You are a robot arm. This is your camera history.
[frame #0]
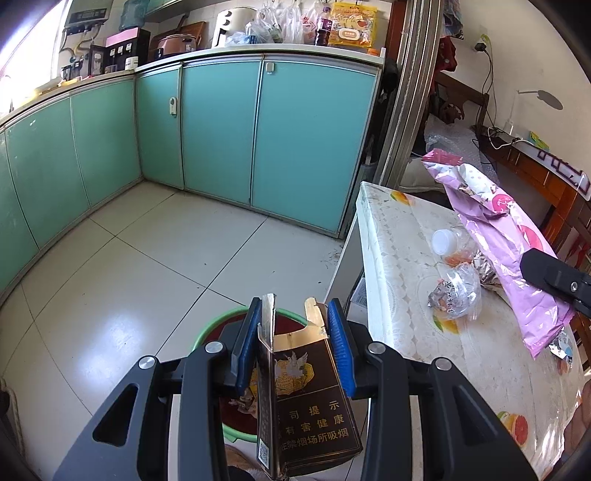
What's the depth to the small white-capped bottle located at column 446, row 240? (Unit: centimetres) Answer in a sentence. The small white-capped bottle located at column 446, row 240 sits about 22.4 centimetres away.
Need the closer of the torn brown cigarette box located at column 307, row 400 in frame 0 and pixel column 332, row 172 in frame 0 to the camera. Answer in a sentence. The torn brown cigarette box located at column 307, row 400 in frame 0 is closer.
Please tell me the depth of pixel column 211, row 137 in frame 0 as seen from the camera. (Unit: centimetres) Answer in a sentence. Its depth is about 86.6 centimetres.
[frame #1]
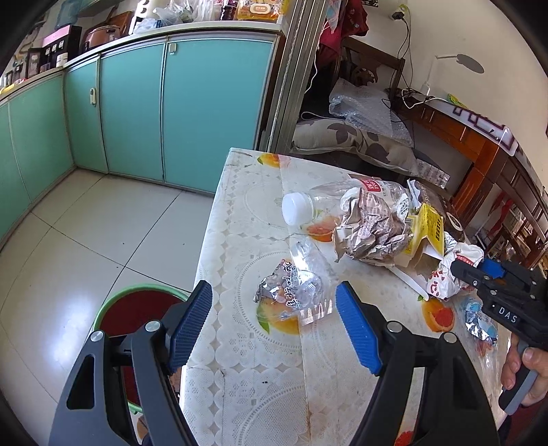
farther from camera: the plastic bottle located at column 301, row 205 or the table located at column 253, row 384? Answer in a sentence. That would be the plastic bottle.
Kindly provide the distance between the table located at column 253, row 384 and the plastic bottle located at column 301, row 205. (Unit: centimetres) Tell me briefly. Estimated: 15.1 centimetres.
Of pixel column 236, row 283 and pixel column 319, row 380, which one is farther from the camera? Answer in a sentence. It would be pixel column 236, row 283.
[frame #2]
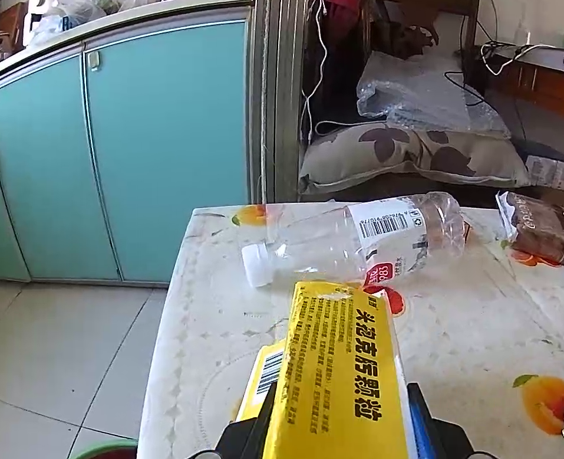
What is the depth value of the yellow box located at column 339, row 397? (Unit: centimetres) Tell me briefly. Roughly 8.9 centimetres.
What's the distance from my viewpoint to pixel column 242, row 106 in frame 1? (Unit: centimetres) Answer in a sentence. That's 63.2 centimetres.
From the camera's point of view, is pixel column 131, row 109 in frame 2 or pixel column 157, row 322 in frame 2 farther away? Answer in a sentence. The more distant is pixel column 157, row 322 in frame 2.
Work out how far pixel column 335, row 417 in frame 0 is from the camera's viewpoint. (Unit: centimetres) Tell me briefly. 7.4 centimetres, roughly.
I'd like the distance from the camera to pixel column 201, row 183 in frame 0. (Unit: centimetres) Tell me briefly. Roughly 104.3 centimetres.
